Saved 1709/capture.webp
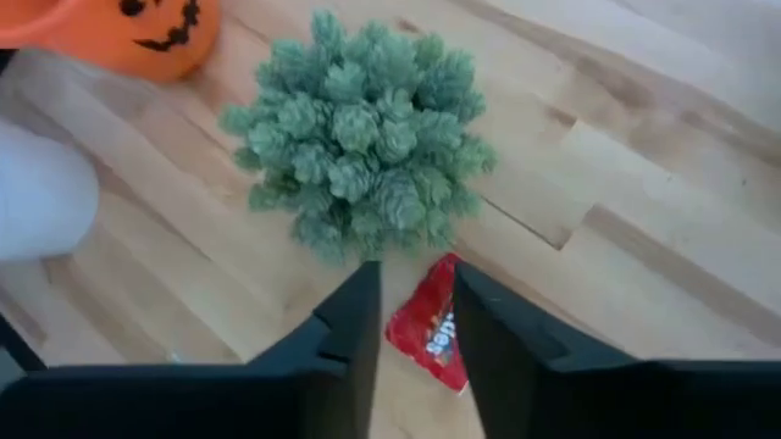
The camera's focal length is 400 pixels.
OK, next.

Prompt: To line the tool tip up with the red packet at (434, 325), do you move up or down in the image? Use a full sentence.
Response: In this camera frame, the fingers aim at the red packet at (434, 325) once they move down.

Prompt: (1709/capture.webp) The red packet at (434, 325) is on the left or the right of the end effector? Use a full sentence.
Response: To grasp the red packet at (434, 325), the jaws have to slide right.

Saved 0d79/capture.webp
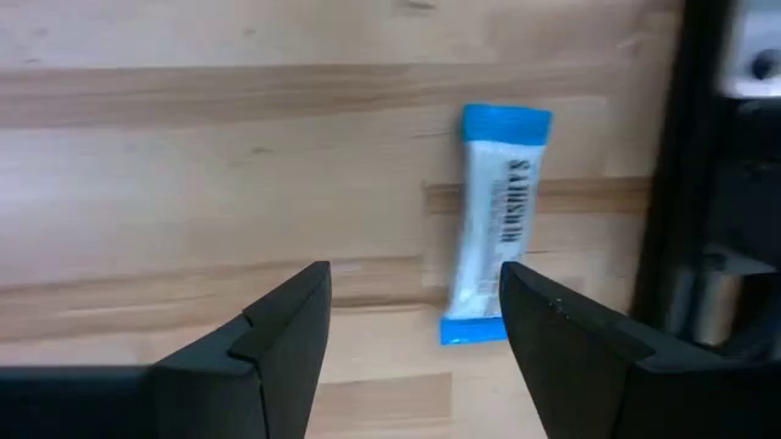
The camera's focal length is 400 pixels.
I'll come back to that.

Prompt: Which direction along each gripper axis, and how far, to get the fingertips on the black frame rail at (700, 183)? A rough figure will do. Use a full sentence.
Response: The end effector reaches the black frame rail at (700, 183) with its fingertips after moving 4 inches to the right, 1 inch up and 2 inches forward.

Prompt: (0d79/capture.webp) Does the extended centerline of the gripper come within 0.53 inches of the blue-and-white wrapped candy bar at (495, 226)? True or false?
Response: false

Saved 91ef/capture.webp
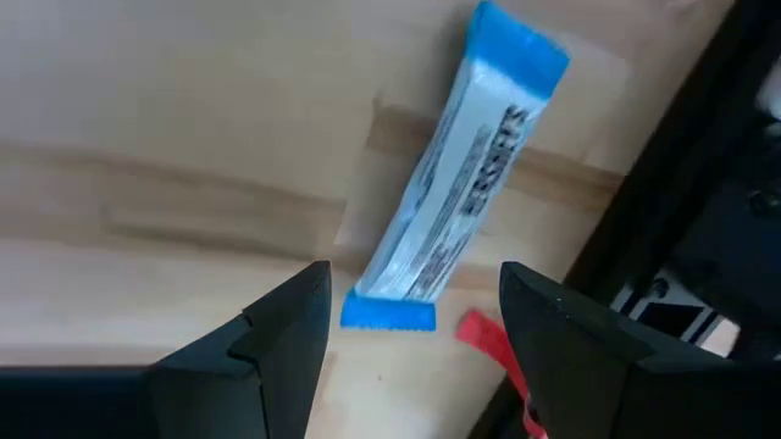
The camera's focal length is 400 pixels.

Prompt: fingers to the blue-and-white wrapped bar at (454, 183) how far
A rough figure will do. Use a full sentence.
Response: Distance from the claw tips to the blue-and-white wrapped bar at (454, 183) is estimated at 1 inch.

